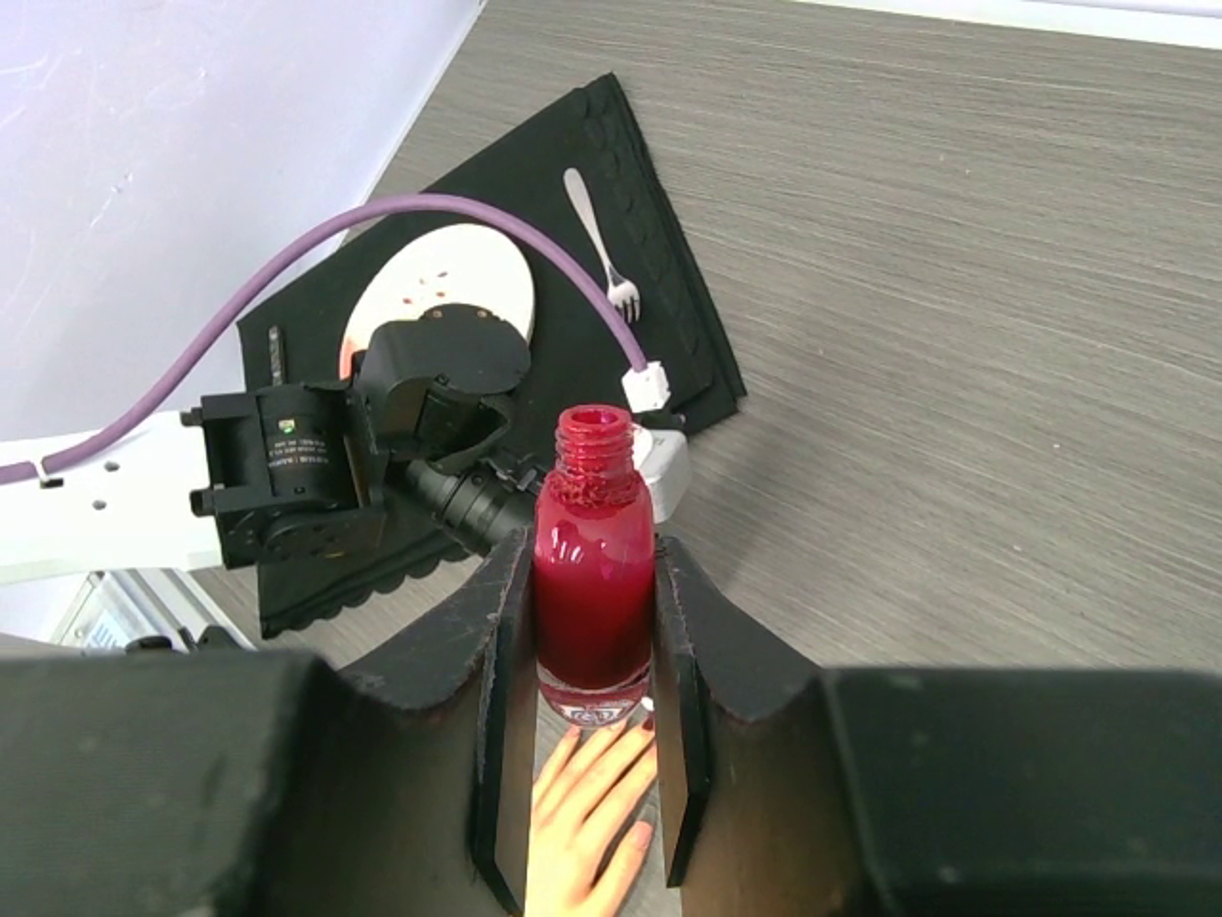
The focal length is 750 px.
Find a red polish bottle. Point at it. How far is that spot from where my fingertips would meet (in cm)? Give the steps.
Where the fingertips would meet: at (599, 548), depth ≈ 14.9 cm
Red polish bottle: at (592, 511), depth ≈ 11.6 cm
Ahead = object depth - fingertip depth = 11.6 - 14.9 = -3.3 cm
Right of the fingertips ≈ 0.0 cm
Down from the fingertips ≈ -1.0 cm
Distance = √(ahead² + right² + down²) = √((-3.3)² + 0.0² + (-1.0)²) = 3.4 cm
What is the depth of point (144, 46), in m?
0.639
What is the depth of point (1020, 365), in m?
0.449
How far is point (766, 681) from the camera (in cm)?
7.5
